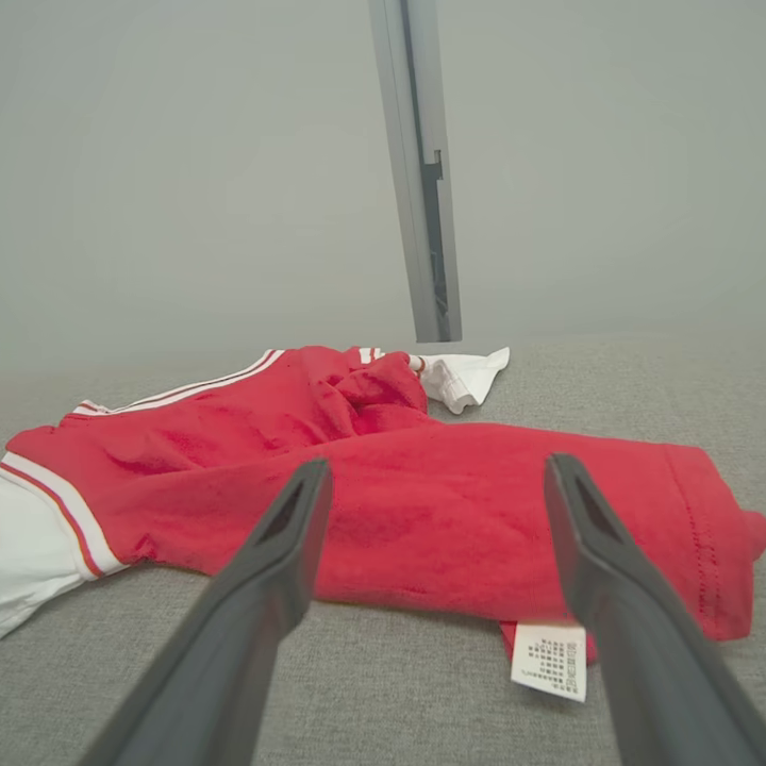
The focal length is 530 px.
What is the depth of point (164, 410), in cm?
35.7
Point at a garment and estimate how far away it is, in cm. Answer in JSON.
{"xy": [409, 478], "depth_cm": 24.0}
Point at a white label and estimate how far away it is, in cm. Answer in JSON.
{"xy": [551, 661], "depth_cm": 18.4}
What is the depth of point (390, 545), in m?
0.220
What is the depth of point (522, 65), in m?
0.591
